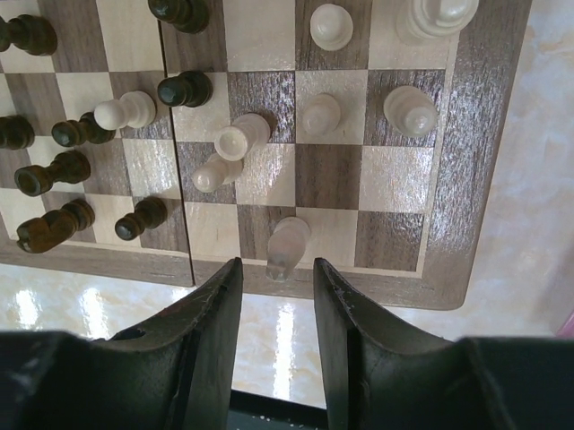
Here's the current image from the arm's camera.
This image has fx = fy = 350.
Prompt: Does pixel (x=177, y=85) appear deeper in the image than pixel (x=519, y=108)?
Response: no

Prompt: Give an estimate of the distance between pixel (x=302, y=296) and pixel (x=519, y=108). A rough figure will do. Don't use digits.
Response: fourteen centimetres

Prompt: Which of pixel (x=24, y=100) and pixel (x=367, y=413) is at the front, depth-wise?
Response: pixel (x=367, y=413)

Prompt: I need to know which of pixel (x=189, y=230) and pixel (x=362, y=81) is farther from the camera.
Response: pixel (x=189, y=230)

Prompt: Depth of pixel (x=302, y=296) from the viewer? A rough figure will do. Don't use digits.
Response: nineteen centimetres

Prompt: Estimate, in the real 3D scene, the distance from pixel (x=362, y=81) to pixel (x=177, y=85). A rough figure will do. Don't use digits.
Response: seven centimetres

Prompt: Based on this photo, what's the distance between pixel (x=24, y=100) and pixel (x=367, y=413)? A rough figure will do. Don't use digits.
Response: twenty-one centimetres

